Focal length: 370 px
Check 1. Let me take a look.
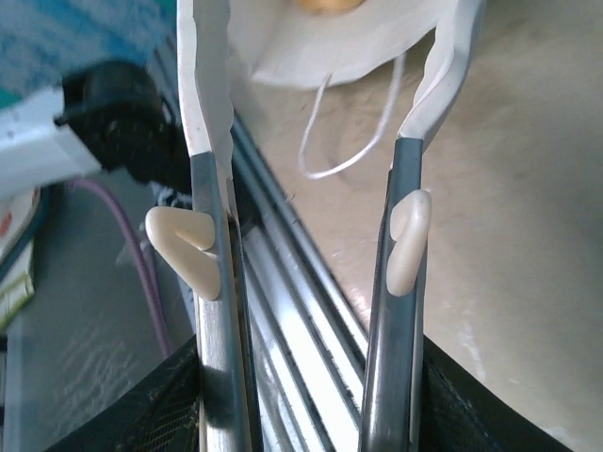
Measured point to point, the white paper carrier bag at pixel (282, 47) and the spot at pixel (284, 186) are 14.3cm apart.
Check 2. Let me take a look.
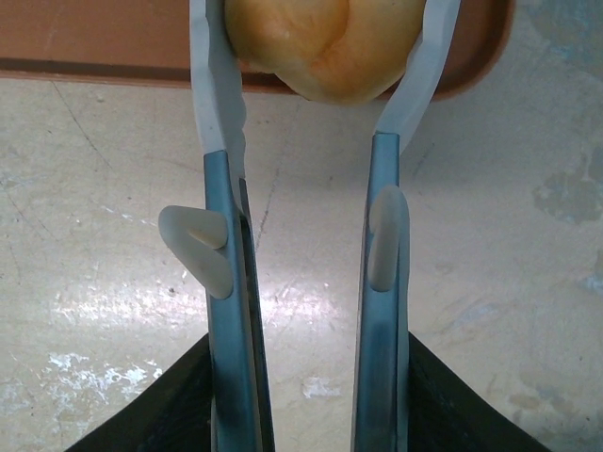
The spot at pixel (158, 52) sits 16.1cm from the camera.
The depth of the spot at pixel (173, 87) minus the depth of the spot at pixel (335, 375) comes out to -3.4cm.
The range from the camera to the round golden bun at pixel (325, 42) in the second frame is 11.2cm.
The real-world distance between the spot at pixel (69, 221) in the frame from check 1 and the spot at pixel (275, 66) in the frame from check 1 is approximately 43.5cm.
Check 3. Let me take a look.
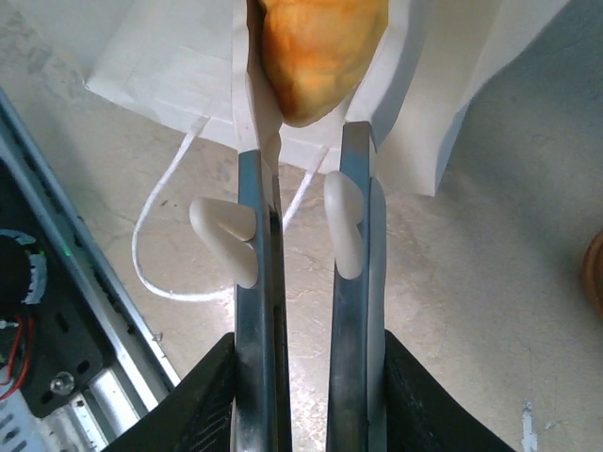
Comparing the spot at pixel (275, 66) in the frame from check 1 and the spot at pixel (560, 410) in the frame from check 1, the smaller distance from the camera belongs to the spot at pixel (560, 410) in the frame from check 1.
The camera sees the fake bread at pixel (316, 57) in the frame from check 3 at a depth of 10.9cm.
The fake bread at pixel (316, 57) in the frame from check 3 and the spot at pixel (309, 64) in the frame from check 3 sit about 0.3cm from each other.
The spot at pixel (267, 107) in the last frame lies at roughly 11.1cm from the camera.
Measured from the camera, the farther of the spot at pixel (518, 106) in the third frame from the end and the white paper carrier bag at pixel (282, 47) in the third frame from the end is the white paper carrier bag at pixel (282, 47) in the third frame from the end.
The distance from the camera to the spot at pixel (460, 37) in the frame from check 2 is 16.3cm.
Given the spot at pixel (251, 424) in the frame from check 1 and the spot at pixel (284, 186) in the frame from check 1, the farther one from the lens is the spot at pixel (284, 186) in the frame from check 1.
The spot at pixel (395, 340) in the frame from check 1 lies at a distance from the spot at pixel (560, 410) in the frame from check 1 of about 16.9cm.
